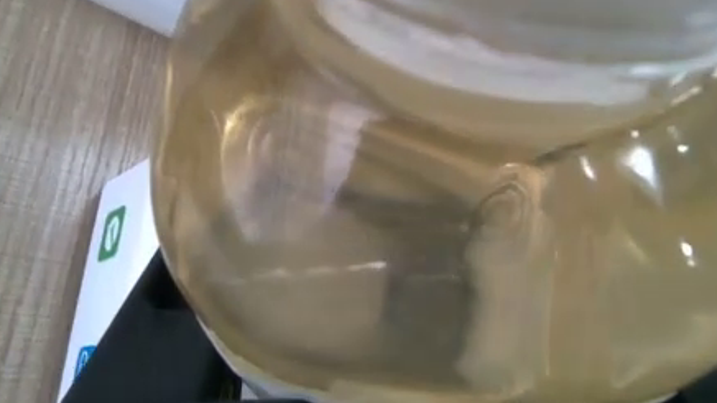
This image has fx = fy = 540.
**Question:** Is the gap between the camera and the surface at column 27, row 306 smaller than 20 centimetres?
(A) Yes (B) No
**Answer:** (A) Yes

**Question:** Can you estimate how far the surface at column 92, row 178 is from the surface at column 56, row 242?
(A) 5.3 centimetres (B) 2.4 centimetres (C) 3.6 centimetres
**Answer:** (B) 2.4 centimetres

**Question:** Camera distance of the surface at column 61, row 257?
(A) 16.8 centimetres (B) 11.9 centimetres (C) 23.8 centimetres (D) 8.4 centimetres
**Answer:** (A) 16.8 centimetres

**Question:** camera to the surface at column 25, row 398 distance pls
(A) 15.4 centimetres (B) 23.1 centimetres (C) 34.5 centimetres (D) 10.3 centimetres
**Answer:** (A) 15.4 centimetres

